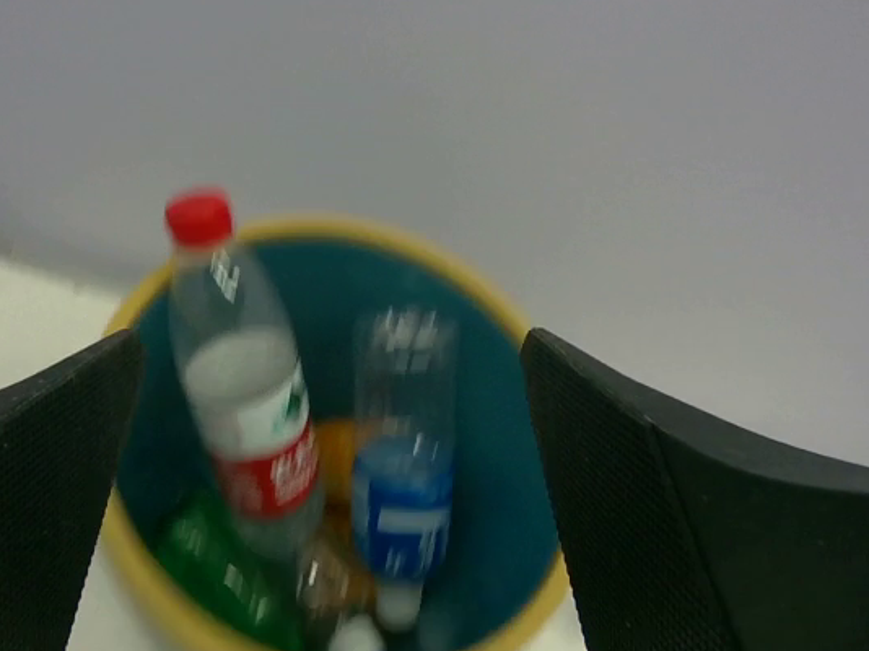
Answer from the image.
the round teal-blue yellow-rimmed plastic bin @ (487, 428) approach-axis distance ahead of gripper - 105mm.
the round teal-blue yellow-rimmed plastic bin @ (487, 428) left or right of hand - Right.
